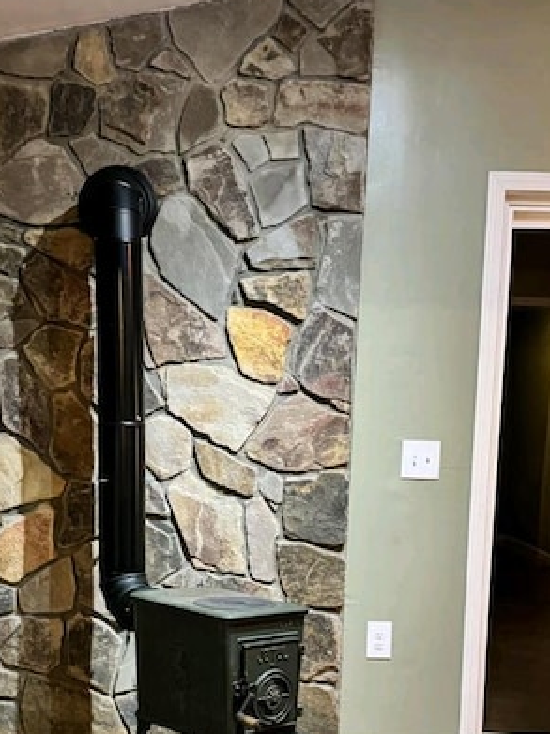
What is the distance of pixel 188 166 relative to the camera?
3.19 metres

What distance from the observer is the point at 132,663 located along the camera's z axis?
120 inches

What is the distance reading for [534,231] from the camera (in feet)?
11.2

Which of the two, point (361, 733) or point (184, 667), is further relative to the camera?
point (361, 733)

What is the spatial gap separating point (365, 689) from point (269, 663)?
0.87 metres

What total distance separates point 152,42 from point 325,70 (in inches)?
21.4

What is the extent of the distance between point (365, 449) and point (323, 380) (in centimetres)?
27

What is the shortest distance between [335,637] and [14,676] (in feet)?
3.56

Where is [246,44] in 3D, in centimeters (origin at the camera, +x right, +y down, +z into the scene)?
(-10, -98, 322)

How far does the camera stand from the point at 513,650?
11.1 ft

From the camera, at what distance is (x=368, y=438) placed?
3204 millimetres

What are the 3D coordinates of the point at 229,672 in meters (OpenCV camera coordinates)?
(-0.11, 0.77, 2.34)

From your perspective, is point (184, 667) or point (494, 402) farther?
point (494, 402)

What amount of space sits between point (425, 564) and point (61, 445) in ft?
4.17

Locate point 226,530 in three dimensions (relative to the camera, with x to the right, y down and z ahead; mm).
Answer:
(-160, 537, 3115)

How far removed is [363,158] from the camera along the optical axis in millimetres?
3238

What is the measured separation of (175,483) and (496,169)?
143 centimetres

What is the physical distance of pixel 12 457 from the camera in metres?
3.09

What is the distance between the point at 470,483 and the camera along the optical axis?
3229 mm

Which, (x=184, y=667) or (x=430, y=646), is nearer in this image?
(x=184, y=667)

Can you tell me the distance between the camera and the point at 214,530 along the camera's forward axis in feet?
10.2
